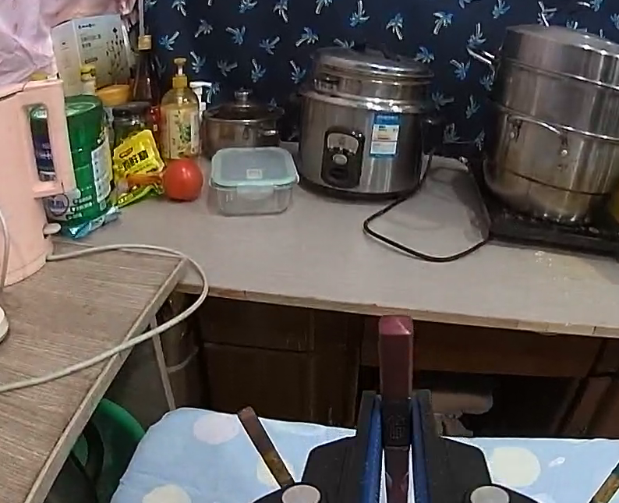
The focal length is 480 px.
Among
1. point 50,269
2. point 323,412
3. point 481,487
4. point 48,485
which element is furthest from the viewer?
point 323,412

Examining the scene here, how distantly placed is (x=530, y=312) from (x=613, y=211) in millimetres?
356

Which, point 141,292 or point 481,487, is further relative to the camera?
point 141,292

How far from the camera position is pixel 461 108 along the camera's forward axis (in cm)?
105.8

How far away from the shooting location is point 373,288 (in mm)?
636

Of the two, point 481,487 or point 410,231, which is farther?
point 410,231

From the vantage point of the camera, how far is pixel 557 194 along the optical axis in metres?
0.721

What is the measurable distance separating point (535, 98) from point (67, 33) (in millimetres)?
919

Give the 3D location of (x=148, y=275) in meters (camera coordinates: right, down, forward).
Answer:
(-0.209, 0.029, 0.594)

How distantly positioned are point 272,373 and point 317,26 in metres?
0.751

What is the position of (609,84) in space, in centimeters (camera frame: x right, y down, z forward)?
(45.4, -27.3, 61.0)

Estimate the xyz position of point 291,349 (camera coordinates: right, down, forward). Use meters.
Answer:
(-0.034, 0.168, 0.818)

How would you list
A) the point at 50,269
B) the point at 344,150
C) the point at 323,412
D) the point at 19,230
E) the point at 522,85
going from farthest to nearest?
the point at 323,412 → the point at 344,150 → the point at 522,85 → the point at 50,269 → the point at 19,230

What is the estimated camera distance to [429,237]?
774 mm

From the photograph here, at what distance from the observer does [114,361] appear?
45.5cm

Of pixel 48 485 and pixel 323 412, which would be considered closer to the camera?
pixel 48 485

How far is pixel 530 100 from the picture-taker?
0.687 meters

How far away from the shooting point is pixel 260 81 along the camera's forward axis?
1.121 metres

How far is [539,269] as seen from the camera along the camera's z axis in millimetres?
696

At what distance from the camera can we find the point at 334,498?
8.1 centimetres

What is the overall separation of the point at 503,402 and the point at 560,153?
69.6 centimetres

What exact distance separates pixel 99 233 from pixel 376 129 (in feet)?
1.646

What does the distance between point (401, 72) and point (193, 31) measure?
0.580m
